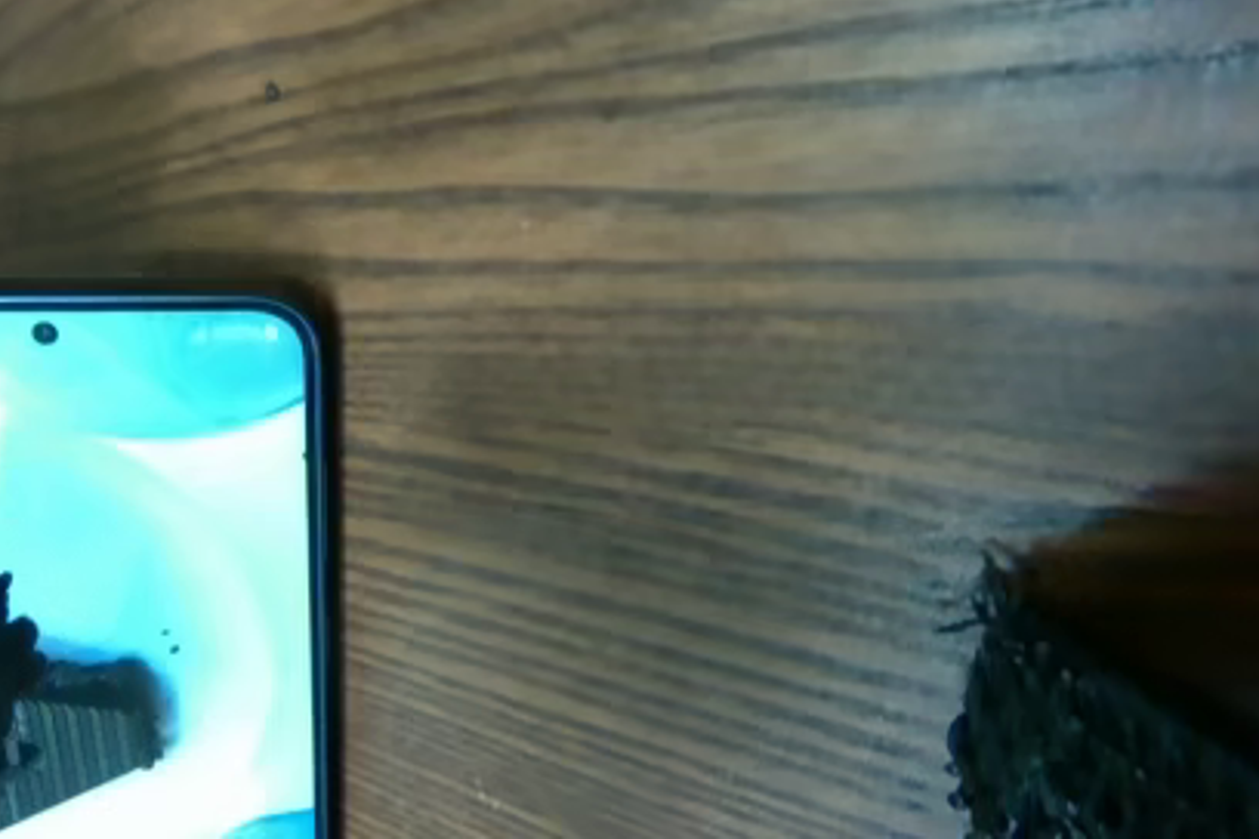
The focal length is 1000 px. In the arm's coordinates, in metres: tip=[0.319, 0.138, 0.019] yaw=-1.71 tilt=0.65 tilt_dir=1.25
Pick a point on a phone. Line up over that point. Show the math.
Phone: pixel (63, 439)
Going straight down, the gripper lands at: (670, 500)
Gap right in the image ≈ -0.078 m
Gap up in the image ≈ -0.003 m
Image right, in the arm's axes = (cos(yaw), sin(yaw)) = (cos(-1.71), sin(-1.71)) = (-0.139, -0.990)
Image up, in the arm's axes = (-sin(yaw), cos(yaw)) = (0.990, -0.139)
Move = gap right · image right + gap up · image up = -0.078 · (-0.139, -0.990) + (-0.003) · (0.990, -0.139) = (0.008, 0.078) m
Target = tip + move = (0.319, 0.138) + (0.008, 0.078) = (0.327, 0.216) m
Distance to move = √(0.008² + 0.078²) = 0.078 m
Lined up before moving (within 0.02 m)? 0.078 ≥ 0.02, so no
